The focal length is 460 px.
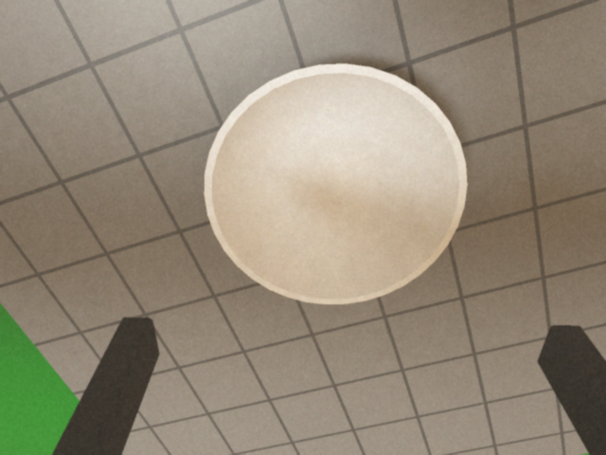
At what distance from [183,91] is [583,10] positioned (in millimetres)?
160

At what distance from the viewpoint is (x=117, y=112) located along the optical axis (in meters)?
0.199

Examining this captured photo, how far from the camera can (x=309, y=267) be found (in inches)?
8.52

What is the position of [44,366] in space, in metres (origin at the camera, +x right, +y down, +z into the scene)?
(-0.153, 0.082, 0.272)

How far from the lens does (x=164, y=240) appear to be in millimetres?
228

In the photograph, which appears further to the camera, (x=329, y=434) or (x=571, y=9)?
(x=329, y=434)

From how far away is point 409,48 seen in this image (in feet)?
0.602

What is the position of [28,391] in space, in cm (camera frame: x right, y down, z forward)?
(-16.8, 10.1, 28.3)

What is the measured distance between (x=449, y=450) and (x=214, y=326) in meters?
0.176

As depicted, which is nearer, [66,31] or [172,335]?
[66,31]

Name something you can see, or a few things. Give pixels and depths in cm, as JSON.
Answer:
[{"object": "bowl", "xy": [335, 184], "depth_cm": 20.8}]

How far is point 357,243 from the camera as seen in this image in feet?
0.715

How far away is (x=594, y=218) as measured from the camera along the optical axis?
0.217 meters

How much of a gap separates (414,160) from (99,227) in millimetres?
153

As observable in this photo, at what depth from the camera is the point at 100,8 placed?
17.9cm

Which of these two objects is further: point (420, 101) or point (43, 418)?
point (43, 418)

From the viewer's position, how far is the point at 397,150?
19.8 centimetres

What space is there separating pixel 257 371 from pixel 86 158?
14.8cm
